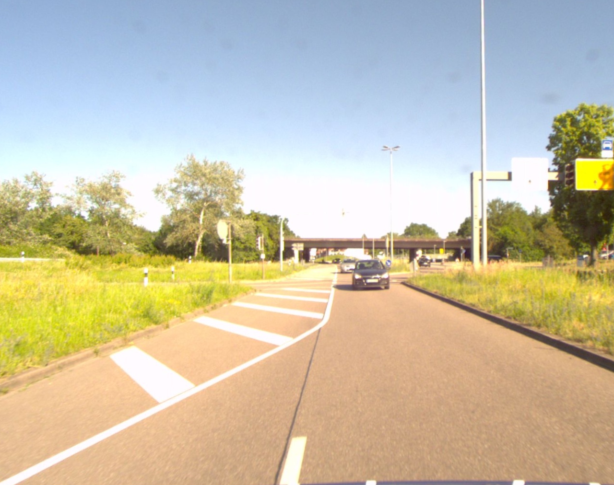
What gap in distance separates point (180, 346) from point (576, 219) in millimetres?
40856

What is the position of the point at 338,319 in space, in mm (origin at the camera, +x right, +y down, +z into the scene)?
(925, 2085, 11616)

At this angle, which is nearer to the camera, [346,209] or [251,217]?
[346,209]

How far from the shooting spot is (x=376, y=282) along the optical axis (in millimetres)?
20989

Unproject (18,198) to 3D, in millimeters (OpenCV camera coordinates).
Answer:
(-29607, -4419, 51423)

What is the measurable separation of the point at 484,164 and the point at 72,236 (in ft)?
219

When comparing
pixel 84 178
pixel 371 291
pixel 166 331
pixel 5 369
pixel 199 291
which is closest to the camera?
pixel 5 369

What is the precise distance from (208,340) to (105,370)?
2.54m

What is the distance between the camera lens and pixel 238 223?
67.2 meters

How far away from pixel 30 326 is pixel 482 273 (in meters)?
13.8

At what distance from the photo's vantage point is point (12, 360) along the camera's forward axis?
22.9 feet

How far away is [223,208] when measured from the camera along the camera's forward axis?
65.5 metres

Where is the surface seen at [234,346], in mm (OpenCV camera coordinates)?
(-1354, 2064, 8845)

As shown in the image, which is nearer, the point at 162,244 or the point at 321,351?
the point at 321,351

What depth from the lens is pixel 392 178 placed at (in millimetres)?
50729

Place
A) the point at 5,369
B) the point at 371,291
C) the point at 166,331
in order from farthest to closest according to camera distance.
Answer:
the point at 371,291, the point at 166,331, the point at 5,369

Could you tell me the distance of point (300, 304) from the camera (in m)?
15.9

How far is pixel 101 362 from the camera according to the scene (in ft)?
26.2

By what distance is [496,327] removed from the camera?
886 cm

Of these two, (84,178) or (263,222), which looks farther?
(263,222)

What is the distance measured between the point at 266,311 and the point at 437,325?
20.3 ft

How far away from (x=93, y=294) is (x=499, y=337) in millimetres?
12849

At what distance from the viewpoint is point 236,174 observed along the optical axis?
6664 cm
